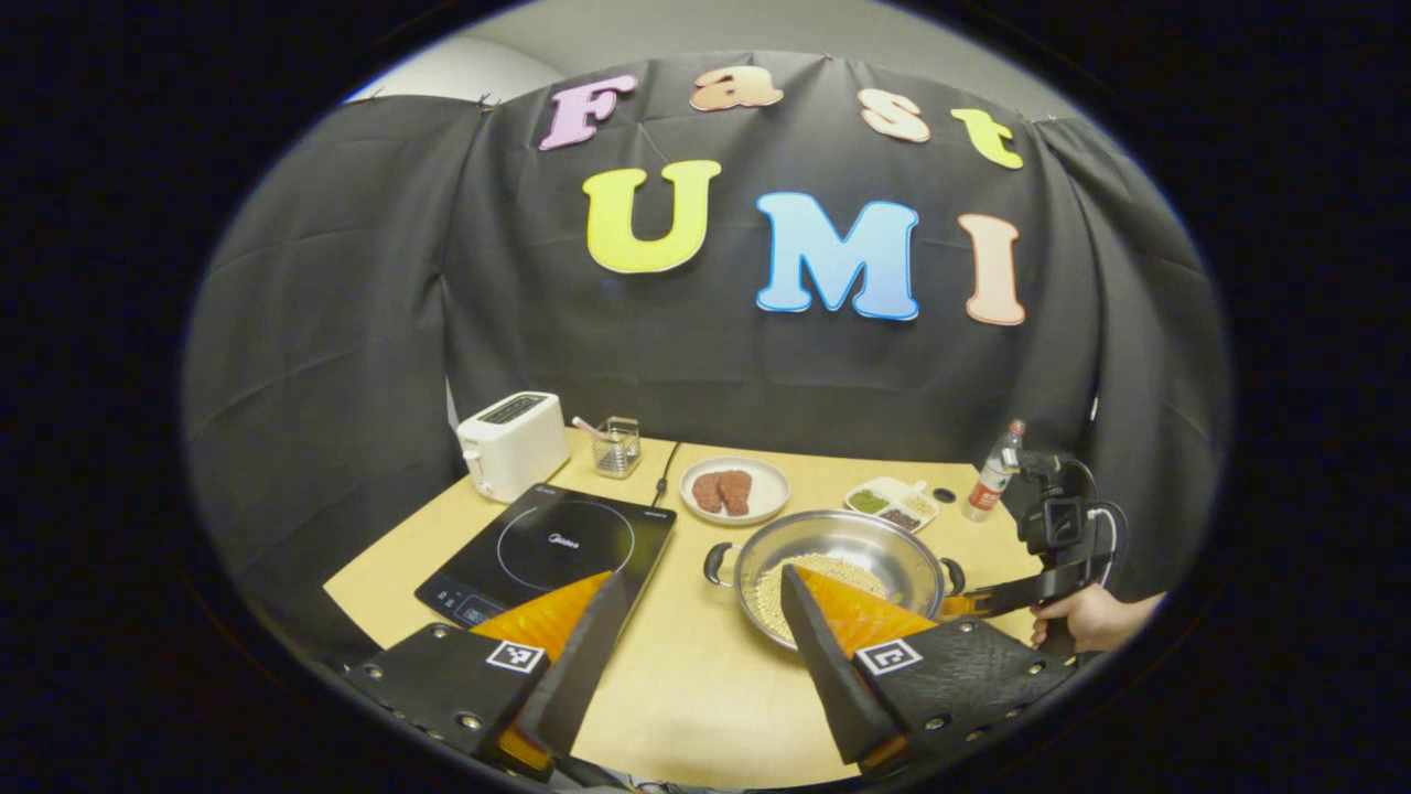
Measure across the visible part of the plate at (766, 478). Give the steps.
Actual size ≈ 22.5 cm
Opposite edges: (679, 491), (789, 491)
Size in pixels = 789 - 679 = 110 px
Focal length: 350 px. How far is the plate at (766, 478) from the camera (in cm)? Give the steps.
Distance from the camera = focal length · actual size / size in pixels = 350 · 22.5 / 110 = 71.6 cm
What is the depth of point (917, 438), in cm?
80.9
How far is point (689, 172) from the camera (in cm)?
67.3
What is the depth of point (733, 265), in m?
0.76
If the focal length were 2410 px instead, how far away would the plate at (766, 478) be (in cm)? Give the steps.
Distance from the camera = focal length · actual size / size in pixels = 2410 · 22.5 / 110 = 493.0 cm
